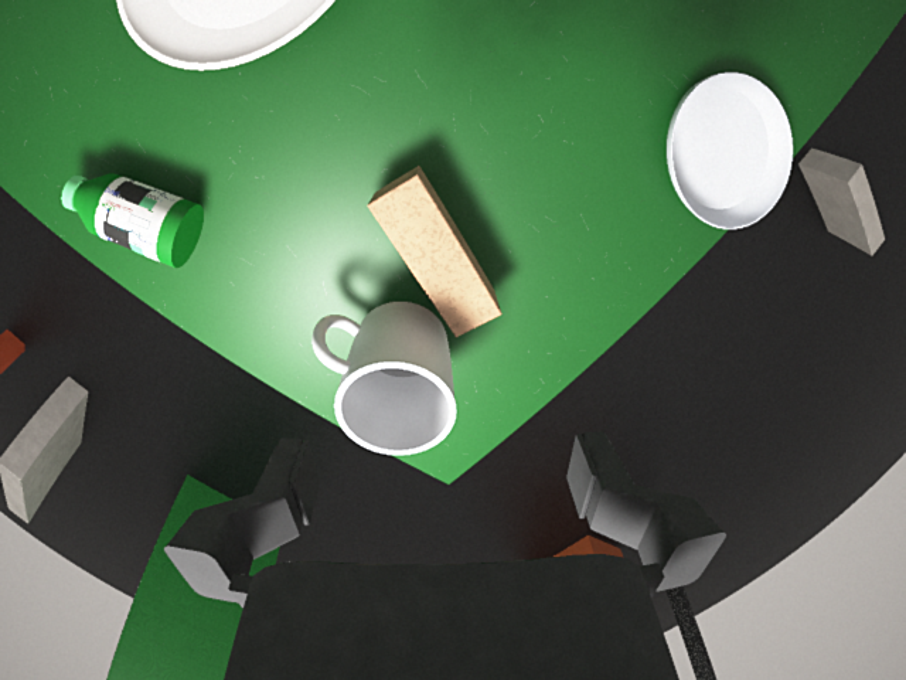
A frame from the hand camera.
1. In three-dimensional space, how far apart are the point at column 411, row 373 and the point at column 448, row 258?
5 inches.
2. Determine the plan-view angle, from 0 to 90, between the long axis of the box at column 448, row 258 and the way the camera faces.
25°.
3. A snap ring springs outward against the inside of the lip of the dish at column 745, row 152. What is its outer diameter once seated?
5 inches.
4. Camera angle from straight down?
31°.
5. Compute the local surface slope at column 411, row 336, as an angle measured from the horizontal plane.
89°.
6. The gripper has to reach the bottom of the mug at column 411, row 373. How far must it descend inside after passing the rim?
4 inches.
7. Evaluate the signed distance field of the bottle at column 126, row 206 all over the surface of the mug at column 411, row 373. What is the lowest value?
5 inches.
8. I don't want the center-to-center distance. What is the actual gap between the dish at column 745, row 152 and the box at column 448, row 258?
7 inches.
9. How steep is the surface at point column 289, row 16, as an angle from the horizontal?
28°.
